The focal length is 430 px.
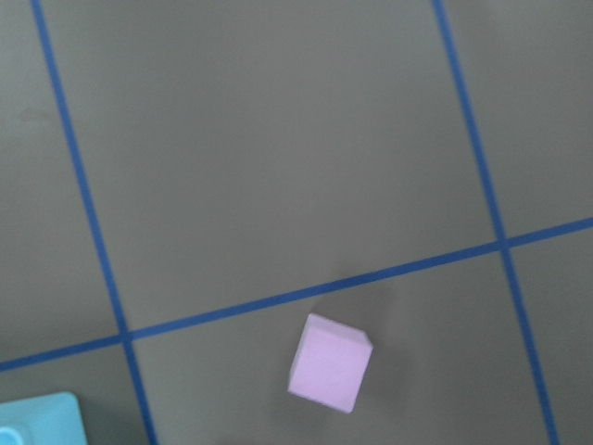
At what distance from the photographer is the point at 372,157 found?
0.440 meters

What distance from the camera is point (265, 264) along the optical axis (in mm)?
444

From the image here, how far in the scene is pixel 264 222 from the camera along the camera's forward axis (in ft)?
1.455

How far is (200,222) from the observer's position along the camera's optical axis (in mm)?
445

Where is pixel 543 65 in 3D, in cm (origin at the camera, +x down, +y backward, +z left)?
(-16.1, -43.5, -25.1)

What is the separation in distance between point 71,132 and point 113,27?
0.383 feet

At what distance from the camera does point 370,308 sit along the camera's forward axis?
0.443 meters

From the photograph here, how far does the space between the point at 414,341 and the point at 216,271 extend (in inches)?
8.53

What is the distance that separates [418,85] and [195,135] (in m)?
0.234

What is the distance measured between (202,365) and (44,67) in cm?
35.1

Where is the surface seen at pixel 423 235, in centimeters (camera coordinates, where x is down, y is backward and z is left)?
(1.1, -44.0, -13.0)

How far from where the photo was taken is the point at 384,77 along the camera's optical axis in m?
0.439

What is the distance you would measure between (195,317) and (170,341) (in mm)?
37

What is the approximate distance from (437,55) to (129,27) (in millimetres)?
318

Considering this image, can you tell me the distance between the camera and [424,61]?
0.437 meters

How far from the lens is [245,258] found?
445mm

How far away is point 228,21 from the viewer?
0.441 meters

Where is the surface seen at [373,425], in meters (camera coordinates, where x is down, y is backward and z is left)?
(0.207, -0.444, -0.080)
